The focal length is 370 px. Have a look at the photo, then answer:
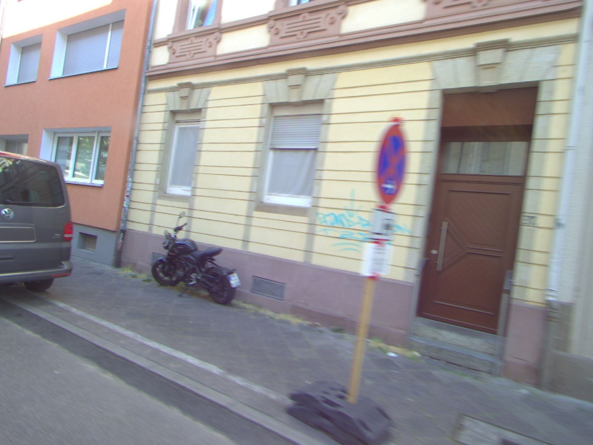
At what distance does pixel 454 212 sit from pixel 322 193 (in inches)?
78.5

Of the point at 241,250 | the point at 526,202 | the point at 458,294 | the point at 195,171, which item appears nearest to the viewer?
the point at 526,202

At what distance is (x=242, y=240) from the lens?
6551 millimetres

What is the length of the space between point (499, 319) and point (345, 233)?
7.90ft

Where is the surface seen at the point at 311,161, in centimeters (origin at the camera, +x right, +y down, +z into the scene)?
(25, -100, 625)

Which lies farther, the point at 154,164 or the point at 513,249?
the point at 154,164

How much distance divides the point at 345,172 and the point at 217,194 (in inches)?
104

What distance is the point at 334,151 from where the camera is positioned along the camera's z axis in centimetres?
580

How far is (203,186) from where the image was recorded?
719cm

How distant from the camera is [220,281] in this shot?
19.3 feet

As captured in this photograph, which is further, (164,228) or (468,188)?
(164,228)

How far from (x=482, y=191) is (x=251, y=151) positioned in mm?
3815

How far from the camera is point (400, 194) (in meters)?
2.85

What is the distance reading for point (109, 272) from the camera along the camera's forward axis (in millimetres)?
7736

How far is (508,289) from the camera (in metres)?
5.02

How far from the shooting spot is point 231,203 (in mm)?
6790

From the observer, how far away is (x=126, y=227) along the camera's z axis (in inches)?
324

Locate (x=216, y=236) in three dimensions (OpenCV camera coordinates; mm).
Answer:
(-1524, 251, 6914)

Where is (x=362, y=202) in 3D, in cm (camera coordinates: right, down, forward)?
(99, -28, 551)

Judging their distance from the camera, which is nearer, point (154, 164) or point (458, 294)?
point (458, 294)

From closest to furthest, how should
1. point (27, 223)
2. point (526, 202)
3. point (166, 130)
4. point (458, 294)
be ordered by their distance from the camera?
point (27, 223) → point (526, 202) → point (458, 294) → point (166, 130)

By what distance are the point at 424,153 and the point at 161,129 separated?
5.59 meters

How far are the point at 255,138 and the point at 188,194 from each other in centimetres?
206
